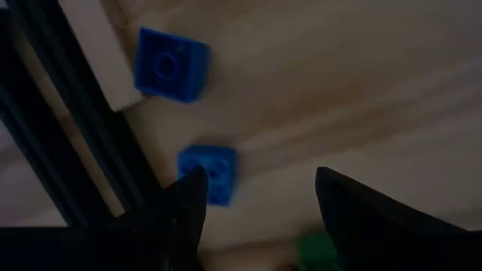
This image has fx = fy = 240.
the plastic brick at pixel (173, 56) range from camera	0.13 m
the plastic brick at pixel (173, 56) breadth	0.04 m
